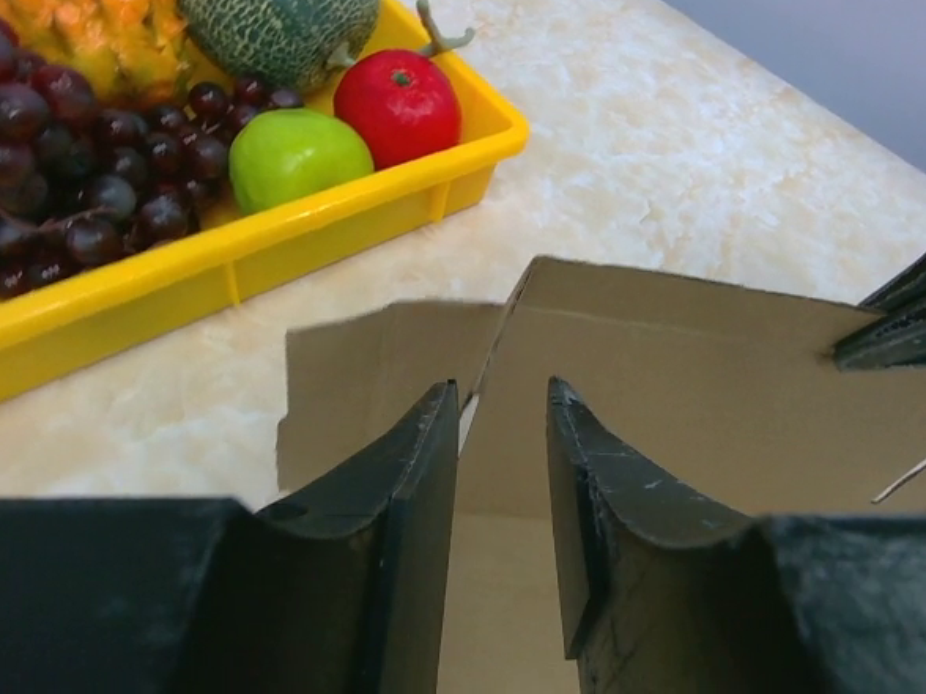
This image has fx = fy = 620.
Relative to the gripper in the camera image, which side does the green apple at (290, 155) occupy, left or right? left
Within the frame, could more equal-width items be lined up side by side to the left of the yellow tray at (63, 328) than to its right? no
